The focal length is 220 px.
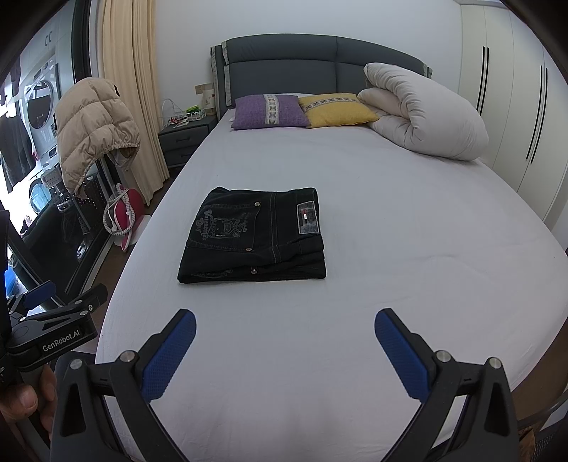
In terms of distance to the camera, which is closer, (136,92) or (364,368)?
(364,368)

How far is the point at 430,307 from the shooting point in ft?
1.10

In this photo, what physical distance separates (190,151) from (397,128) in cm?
192.4

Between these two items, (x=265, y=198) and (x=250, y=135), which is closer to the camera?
(x=265, y=198)

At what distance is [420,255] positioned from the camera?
1.406 ft

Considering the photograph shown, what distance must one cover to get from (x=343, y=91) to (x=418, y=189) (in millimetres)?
1916

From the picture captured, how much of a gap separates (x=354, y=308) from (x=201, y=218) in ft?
1.10

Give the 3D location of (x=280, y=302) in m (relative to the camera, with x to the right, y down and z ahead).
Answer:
(-0.008, 0.088, 0.342)

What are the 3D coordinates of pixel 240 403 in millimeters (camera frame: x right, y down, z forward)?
(-58, 199, 224)

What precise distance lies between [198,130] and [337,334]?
2.19 m

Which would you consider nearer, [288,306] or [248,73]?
[288,306]

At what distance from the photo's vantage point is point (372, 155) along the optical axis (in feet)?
2.81

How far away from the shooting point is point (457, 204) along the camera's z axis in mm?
601

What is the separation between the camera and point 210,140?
1.02 meters

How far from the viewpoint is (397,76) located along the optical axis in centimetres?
82.4

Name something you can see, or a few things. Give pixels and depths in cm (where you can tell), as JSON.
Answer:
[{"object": "yellow pillow", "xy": [335, 110], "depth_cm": 121.0}, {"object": "rolled white duvet", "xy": [425, 113], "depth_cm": 78.9}, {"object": "beige jacket", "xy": [94, 135]}, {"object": "purple pillow", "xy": [269, 111], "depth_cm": 122.0}, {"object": "nightstand", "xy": [185, 140], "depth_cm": 187.1}]

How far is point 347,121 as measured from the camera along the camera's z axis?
123.4cm

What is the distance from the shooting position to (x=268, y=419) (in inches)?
8.29
